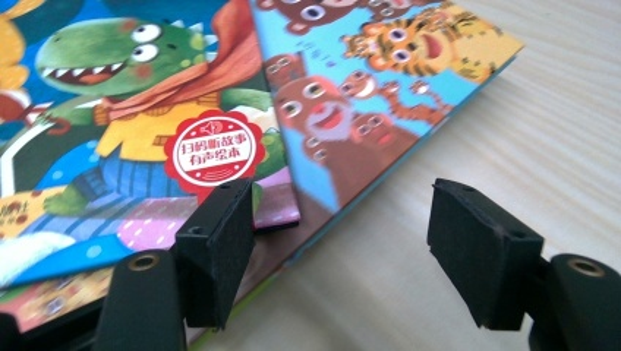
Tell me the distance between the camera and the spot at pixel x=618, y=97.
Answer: 18.6 cm
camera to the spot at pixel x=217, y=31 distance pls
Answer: 15.7 cm
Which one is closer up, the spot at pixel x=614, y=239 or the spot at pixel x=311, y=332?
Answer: the spot at pixel x=311, y=332
